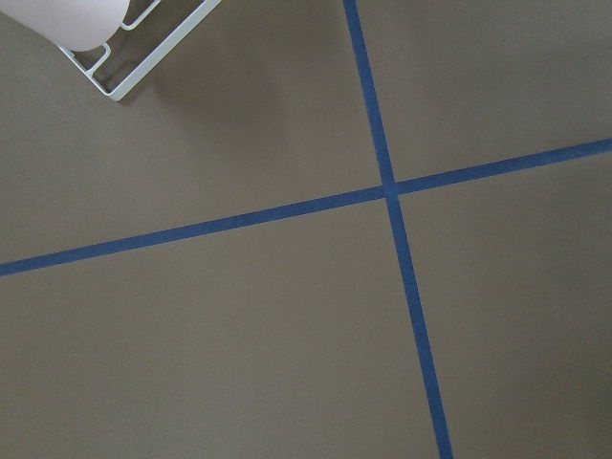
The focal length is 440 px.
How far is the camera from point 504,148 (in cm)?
33.9

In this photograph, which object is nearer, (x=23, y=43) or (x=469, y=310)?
(x=469, y=310)

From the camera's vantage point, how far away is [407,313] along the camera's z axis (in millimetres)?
341

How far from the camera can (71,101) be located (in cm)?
37.3

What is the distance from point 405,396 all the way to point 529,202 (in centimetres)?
17.5

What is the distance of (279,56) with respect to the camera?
0.36 m

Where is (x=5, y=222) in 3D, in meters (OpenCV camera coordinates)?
(-0.254, -0.008, 0.374)

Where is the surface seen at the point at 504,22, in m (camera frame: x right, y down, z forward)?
(0.153, -0.162, 0.343)

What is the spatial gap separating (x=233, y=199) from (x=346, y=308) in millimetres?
124

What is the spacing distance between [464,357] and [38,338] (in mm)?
342

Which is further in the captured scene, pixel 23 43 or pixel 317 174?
pixel 23 43

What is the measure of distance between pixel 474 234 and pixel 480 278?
0.110 feet

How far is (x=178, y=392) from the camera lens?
355 mm

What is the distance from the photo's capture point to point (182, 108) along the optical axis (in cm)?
36.4

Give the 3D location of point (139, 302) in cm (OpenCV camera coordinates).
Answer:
(-13.6, 5.7, 36.1)

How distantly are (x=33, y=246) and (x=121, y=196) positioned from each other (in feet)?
0.28

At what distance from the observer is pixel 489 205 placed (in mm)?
339

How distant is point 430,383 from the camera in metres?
0.34

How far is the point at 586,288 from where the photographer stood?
1.083 ft

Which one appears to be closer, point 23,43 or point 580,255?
point 580,255

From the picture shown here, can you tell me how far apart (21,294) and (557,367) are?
42.9 centimetres
